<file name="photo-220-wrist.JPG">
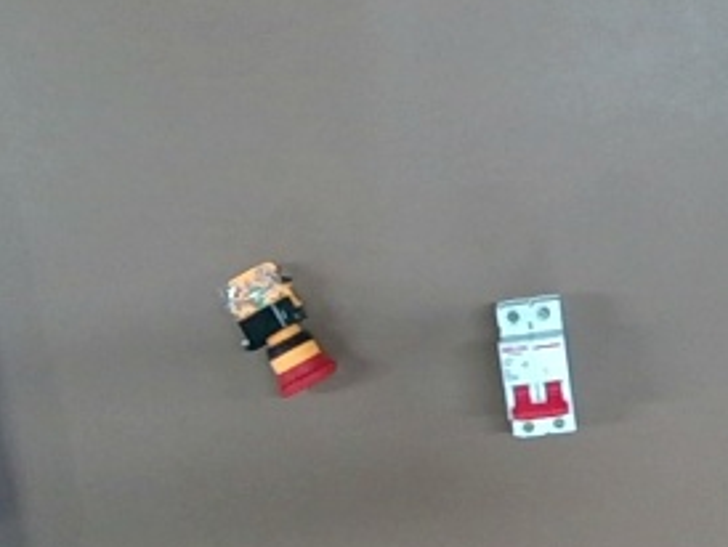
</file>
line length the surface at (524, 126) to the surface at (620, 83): 6.0 cm
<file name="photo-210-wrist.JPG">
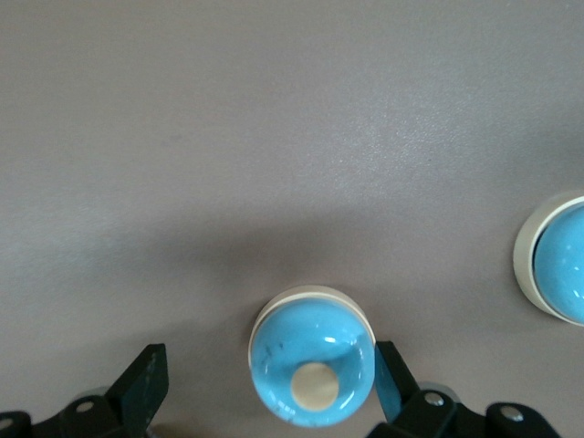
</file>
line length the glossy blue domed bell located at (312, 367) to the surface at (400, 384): 4.2 cm
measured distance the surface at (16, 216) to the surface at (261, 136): 13.9 cm
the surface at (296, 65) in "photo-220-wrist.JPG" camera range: 62.2 cm
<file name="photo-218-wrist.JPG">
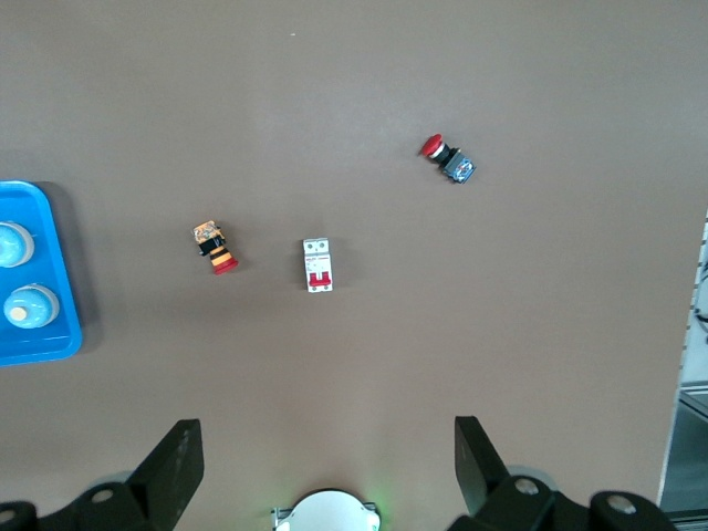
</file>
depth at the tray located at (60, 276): 60.7 cm
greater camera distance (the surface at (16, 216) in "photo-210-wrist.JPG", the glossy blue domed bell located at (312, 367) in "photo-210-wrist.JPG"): the surface at (16, 216) in "photo-210-wrist.JPG"
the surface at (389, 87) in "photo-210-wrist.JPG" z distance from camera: 17.6 cm
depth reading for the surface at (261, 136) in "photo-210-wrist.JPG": 18.0 cm
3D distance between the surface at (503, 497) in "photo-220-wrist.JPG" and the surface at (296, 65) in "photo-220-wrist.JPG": 29.0 cm
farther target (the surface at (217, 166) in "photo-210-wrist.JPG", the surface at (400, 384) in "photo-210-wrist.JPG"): the surface at (217, 166) in "photo-210-wrist.JPG"
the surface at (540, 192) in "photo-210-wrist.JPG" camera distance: 17.6 cm
